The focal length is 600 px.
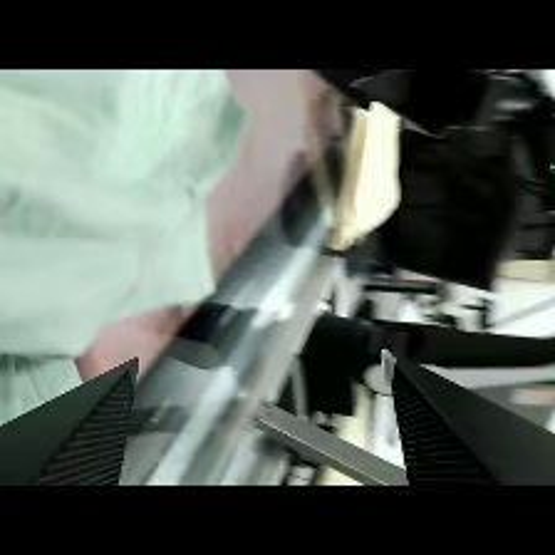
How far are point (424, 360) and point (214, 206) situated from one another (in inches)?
13.19

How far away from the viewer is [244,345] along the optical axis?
2.167ft

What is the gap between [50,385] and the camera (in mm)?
373

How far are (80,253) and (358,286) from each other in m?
0.802

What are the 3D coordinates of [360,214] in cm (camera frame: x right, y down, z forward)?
(16.4, -11.7, 95.8)

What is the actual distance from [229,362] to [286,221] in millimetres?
229

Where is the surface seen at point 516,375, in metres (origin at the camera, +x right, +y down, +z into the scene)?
(0.295, 0.101, 0.680)

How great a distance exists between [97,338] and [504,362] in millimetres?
479

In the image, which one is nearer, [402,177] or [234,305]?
[234,305]

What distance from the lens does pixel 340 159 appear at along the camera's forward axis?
920 mm

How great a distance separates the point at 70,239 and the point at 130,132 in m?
0.100

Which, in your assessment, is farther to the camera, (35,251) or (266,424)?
(266,424)

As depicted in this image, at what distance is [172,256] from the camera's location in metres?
0.506

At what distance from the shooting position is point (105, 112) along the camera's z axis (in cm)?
40.4

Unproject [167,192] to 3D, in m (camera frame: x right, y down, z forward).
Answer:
(-0.075, -0.078, 0.488)

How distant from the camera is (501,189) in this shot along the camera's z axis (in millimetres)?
1674

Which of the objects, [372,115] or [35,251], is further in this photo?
[372,115]

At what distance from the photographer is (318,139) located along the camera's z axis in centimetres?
85.0

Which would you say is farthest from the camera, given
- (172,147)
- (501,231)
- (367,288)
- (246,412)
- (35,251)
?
(501,231)

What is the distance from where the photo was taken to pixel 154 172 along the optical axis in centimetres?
46.6

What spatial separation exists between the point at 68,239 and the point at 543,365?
0.541 metres

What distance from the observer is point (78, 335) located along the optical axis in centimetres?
39.5

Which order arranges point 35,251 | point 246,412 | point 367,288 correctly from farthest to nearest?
point 367,288 > point 246,412 > point 35,251
